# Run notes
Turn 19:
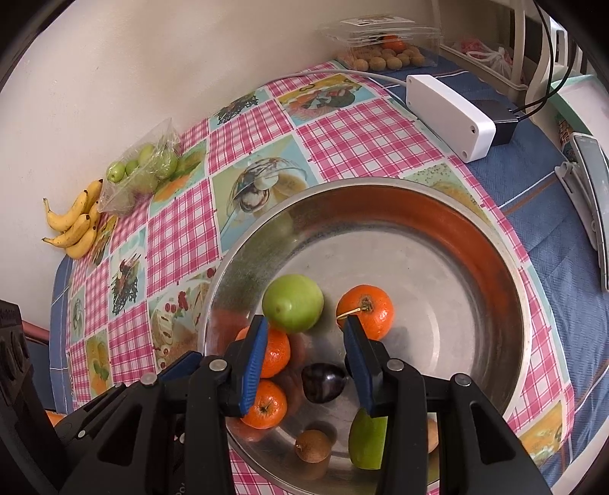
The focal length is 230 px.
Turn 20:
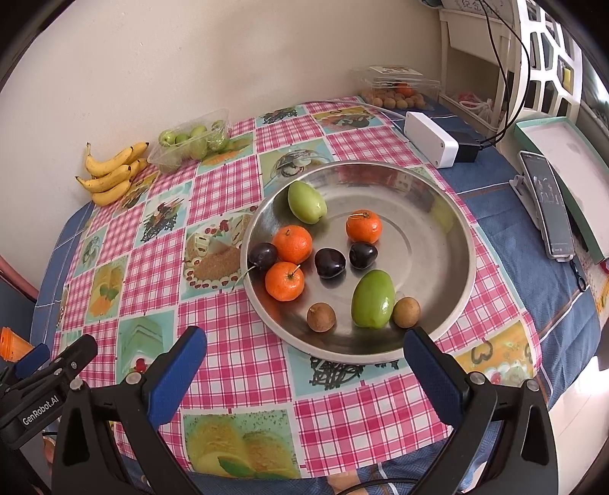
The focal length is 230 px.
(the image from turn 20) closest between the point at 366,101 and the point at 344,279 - The point at 344,279.
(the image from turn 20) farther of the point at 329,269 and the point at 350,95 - The point at 350,95.
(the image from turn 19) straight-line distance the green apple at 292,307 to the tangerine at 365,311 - 4.2 cm.
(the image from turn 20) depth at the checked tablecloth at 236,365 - 19.7 cm.
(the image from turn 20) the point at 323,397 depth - 17.0 cm.
